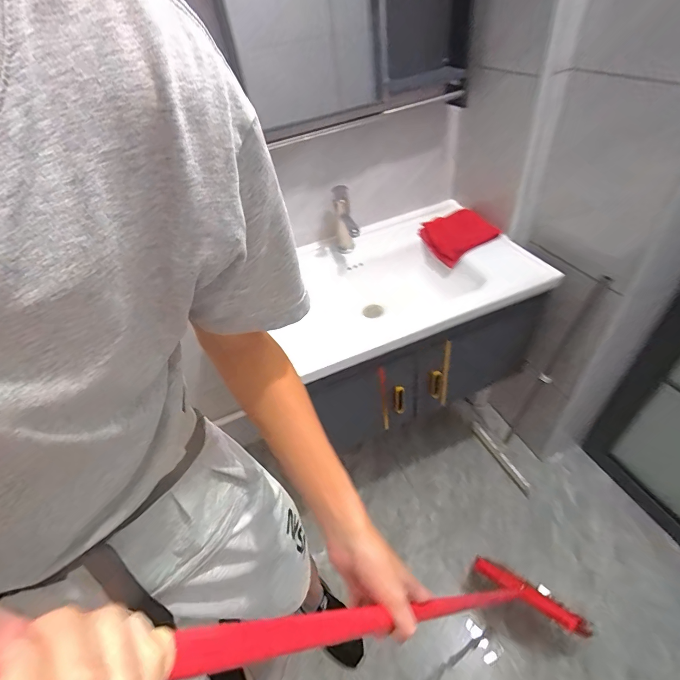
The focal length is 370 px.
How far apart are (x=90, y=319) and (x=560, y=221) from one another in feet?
4.088

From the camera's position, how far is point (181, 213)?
0.201m

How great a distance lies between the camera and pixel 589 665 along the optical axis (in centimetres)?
100.2

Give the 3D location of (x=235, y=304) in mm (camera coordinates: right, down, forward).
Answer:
(-84, -29, 298)

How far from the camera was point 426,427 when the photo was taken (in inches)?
61.01

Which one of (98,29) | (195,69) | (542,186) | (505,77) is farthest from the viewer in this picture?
(542,186)

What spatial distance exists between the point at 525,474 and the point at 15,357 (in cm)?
154.2

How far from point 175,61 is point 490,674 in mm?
1447

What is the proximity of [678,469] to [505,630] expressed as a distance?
0.683m

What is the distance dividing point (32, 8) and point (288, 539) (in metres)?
0.664

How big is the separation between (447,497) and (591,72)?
52.10 inches

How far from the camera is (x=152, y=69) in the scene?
0.540 ft

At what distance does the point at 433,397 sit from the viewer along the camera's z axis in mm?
1018

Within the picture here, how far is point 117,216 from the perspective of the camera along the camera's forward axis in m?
0.185

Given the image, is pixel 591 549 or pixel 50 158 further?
pixel 591 549

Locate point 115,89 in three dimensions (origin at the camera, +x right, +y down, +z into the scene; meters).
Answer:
(-0.098, -0.110, 0.162)

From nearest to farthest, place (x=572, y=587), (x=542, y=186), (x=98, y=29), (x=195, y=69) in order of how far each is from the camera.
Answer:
(x=98, y=29)
(x=195, y=69)
(x=542, y=186)
(x=572, y=587)

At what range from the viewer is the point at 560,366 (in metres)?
1.120

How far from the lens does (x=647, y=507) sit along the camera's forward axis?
3.860ft

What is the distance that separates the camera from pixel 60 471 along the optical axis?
0.847 ft

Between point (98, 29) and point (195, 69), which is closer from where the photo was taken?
point (98, 29)

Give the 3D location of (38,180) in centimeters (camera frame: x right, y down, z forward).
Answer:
(-12.9, -6.9, 15.9)

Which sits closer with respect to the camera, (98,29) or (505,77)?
(98,29)
